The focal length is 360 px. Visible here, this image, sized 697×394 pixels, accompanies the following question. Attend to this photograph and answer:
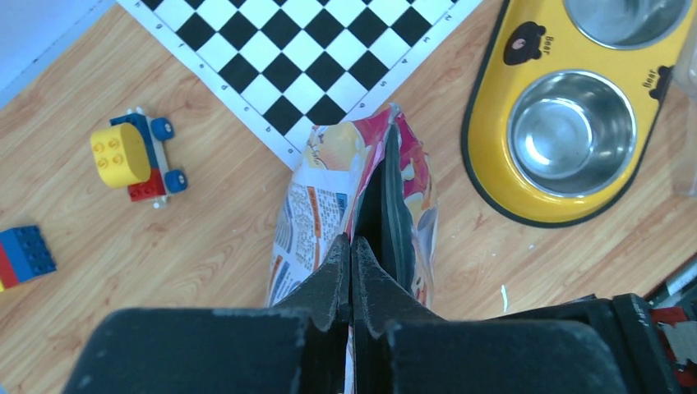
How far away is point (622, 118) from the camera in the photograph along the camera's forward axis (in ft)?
1.267

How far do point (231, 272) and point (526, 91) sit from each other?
40.3 centimetres

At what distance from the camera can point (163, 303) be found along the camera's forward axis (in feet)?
1.455

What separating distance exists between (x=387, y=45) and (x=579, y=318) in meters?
0.403

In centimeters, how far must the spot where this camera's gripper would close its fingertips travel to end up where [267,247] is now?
31.1

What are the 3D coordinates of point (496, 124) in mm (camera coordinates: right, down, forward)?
(157, -84, 391)

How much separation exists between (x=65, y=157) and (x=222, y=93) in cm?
21.5

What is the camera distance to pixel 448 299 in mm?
438

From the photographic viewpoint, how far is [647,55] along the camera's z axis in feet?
1.246

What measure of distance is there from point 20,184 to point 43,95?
11.5 centimetres

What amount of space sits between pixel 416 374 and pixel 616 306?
7.5 centimetres

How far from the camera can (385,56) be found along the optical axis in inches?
16.85

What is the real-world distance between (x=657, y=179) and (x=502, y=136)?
0.216m

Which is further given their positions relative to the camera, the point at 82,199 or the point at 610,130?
the point at 82,199

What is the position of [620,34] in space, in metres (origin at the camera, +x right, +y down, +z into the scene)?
(0.310, -0.194, 0.409)

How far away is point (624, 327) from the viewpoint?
0.079m

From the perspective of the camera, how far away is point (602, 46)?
1.249 ft

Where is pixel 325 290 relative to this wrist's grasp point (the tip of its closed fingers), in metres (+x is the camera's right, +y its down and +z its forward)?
(-0.006, 0.005, -0.062)

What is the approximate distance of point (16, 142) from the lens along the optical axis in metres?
0.440

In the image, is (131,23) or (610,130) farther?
(131,23)

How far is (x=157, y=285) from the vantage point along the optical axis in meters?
0.443

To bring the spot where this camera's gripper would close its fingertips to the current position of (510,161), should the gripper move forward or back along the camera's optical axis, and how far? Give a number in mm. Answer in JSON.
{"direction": "forward", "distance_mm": 238}

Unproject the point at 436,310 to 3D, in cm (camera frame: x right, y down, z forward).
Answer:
(10.0, 13.7, 43.8)

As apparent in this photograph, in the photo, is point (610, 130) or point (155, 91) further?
point (155, 91)

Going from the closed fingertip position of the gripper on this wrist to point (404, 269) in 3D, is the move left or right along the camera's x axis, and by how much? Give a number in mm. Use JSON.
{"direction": "right", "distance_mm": 21}
